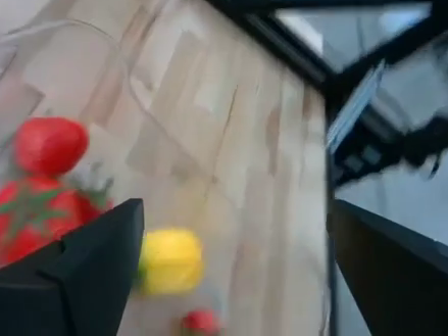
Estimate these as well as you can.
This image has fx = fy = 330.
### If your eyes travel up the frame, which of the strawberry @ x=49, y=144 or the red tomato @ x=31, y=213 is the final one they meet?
The strawberry

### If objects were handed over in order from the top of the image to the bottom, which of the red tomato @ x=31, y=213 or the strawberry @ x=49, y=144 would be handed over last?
The red tomato

